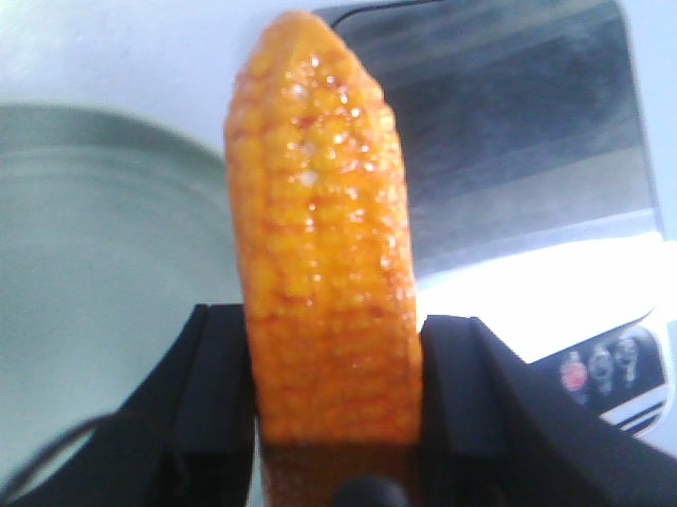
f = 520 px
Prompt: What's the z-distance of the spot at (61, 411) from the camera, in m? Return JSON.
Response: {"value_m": 0.175}

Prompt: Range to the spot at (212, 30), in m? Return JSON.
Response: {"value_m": 0.200}

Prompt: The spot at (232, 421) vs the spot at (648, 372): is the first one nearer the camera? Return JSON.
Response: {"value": true}

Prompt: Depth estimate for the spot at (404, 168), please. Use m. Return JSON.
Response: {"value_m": 0.182}

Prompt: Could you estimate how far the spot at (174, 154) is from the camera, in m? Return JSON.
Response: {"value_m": 0.174}

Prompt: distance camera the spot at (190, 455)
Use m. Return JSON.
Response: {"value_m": 0.075}

